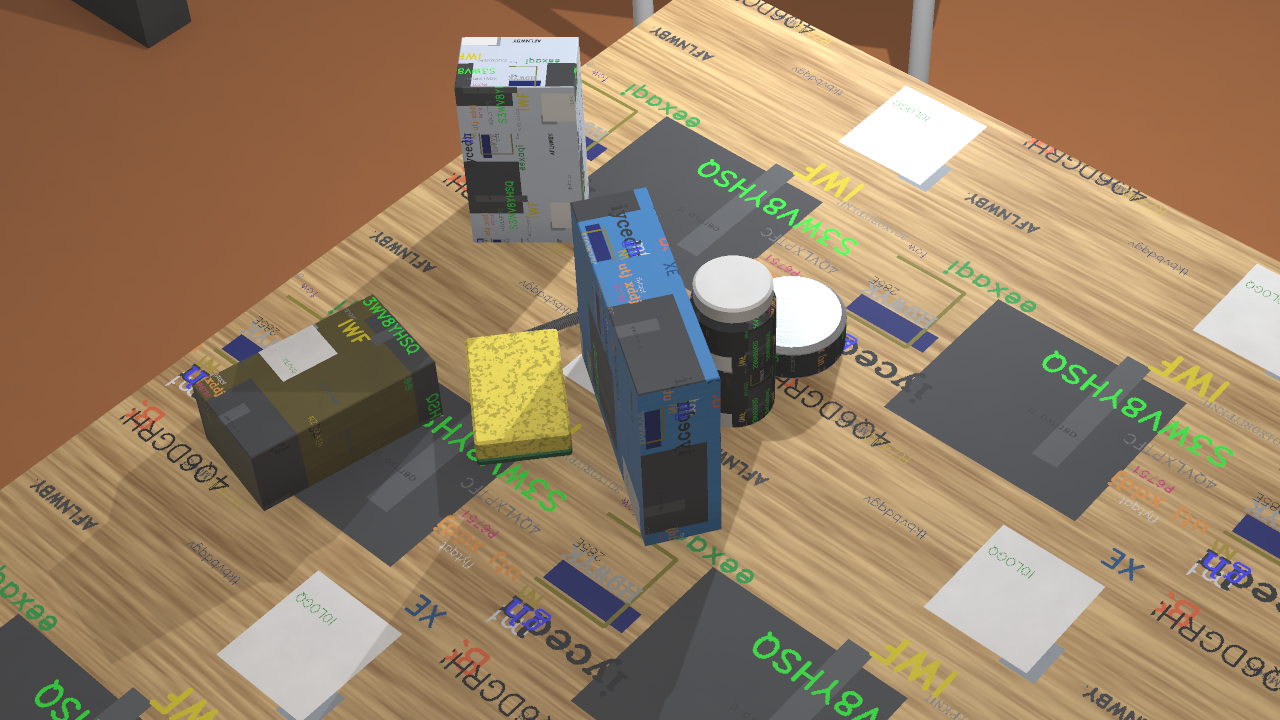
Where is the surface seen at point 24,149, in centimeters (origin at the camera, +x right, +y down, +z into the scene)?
(-85.0, -29.1, 299.3)

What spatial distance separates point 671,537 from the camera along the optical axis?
1565mm

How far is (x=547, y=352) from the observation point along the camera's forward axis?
5.463ft

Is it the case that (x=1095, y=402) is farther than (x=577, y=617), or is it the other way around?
(x=1095, y=402)

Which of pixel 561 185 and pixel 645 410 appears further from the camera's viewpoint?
pixel 561 185

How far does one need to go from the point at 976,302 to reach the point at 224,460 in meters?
0.600

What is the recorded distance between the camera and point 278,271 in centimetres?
281.1

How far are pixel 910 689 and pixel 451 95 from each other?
173.6 centimetres

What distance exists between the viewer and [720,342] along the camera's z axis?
1567 mm

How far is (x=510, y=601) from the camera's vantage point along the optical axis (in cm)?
153.6

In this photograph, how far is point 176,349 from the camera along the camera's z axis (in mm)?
2721

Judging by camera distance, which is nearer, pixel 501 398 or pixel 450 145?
pixel 501 398

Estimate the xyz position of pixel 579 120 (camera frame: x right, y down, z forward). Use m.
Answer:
(-0.048, -0.190, 1.718)

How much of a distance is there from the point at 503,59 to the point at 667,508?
1.284ft

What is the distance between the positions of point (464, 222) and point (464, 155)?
10.0cm

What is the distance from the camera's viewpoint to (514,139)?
1.704 m

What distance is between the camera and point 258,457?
155.9 centimetres
